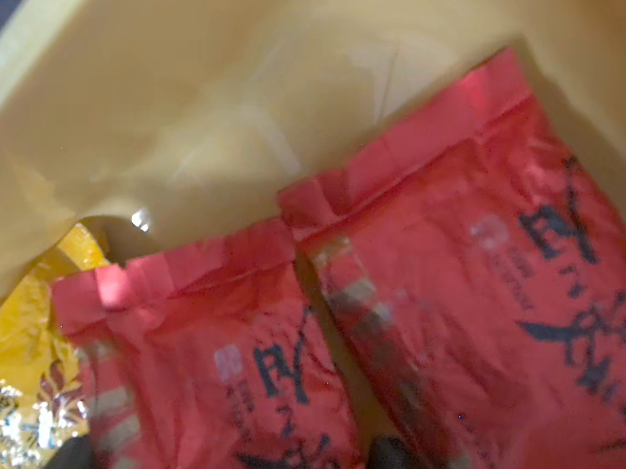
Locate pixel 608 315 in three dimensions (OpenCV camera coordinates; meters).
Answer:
(0.050, 0.013, 0.092)

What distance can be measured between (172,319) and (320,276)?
0.031 metres

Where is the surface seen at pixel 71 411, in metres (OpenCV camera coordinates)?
(-0.057, 0.039, 0.102)

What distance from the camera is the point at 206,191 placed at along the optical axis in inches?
4.58

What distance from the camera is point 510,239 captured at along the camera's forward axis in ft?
0.301

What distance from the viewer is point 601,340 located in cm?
9.2

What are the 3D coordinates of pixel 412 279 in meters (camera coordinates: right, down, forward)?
(0.018, 0.008, 0.093)

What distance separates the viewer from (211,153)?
11.4cm

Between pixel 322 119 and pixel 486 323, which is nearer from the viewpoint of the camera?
pixel 486 323

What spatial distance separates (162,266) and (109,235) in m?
0.032

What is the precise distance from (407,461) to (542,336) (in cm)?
3.2

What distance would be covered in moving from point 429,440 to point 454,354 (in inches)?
0.62

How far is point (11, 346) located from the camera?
101 millimetres

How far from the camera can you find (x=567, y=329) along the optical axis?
0.301 feet

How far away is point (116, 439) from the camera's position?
8.3 centimetres

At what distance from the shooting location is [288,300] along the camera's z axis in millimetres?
93

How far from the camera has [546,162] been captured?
9.3cm

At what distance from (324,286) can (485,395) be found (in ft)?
0.110

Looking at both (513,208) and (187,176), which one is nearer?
(513,208)
